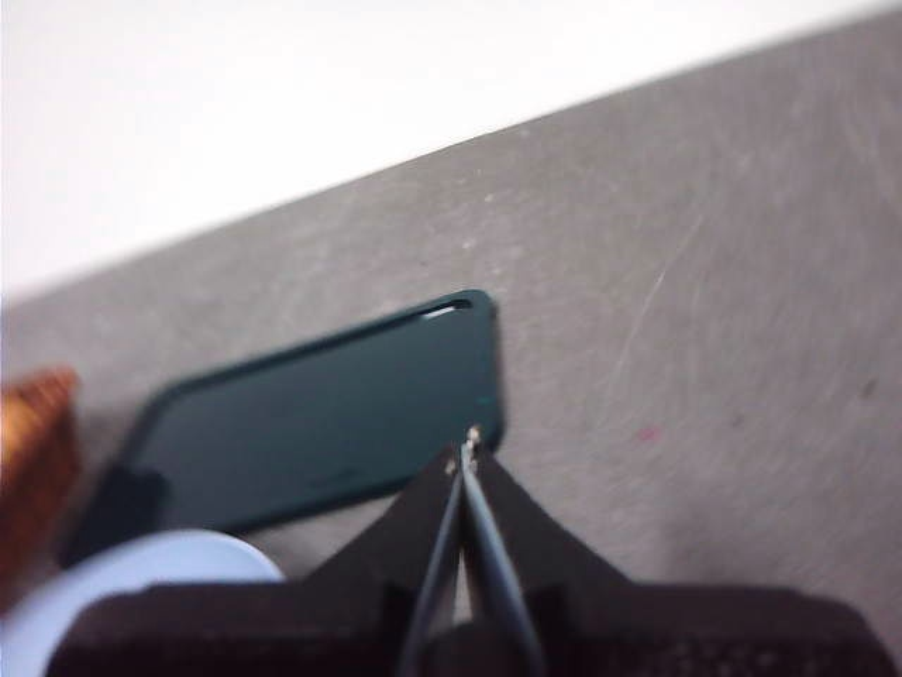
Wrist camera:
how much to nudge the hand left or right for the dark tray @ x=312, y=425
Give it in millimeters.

left by 88

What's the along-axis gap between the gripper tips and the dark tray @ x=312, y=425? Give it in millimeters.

223

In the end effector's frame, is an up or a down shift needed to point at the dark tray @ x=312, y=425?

down

